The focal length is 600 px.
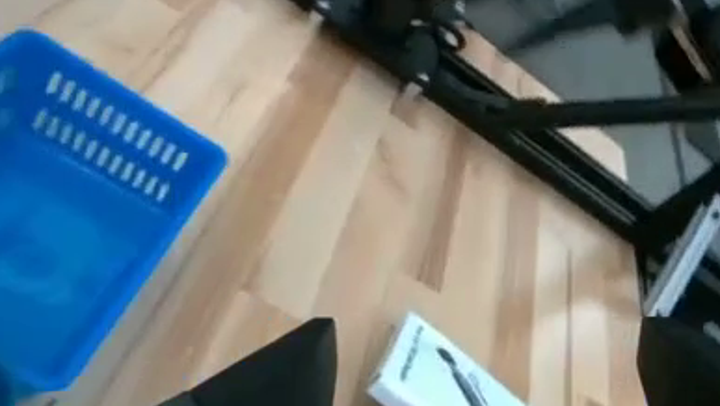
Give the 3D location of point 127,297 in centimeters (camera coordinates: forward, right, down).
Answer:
(26.2, -9.5, 3.9)

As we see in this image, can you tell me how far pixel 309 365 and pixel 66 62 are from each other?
0.287 m

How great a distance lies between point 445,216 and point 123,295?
0.292 m

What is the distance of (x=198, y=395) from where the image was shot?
0.076 m

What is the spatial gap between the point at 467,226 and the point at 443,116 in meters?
0.132

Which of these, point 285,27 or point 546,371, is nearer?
point 546,371

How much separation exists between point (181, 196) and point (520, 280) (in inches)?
11.42

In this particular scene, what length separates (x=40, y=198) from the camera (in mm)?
332

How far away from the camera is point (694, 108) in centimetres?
52.5

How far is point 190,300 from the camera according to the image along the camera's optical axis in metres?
0.342

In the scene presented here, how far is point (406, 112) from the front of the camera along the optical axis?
55.8cm

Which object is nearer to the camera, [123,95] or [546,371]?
[123,95]

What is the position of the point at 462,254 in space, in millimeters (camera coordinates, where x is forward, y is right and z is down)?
(483, 84, 42)

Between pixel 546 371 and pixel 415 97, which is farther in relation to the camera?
pixel 415 97

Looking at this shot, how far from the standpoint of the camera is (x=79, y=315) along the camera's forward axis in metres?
0.308

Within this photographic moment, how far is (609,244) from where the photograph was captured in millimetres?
620

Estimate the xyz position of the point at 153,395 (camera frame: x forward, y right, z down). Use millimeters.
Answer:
(303, -100, 94)

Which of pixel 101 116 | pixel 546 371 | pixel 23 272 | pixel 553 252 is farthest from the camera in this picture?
pixel 553 252

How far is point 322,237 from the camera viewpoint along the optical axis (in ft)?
1.373

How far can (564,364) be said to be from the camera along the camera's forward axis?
0.470m

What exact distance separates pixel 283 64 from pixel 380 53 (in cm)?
10.0

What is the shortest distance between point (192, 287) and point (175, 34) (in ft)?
0.674

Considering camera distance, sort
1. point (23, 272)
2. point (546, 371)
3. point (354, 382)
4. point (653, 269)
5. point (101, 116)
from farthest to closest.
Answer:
point (653, 269) > point (546, 371) > point (354, 382) > point (101, 116) > point (23, 272)
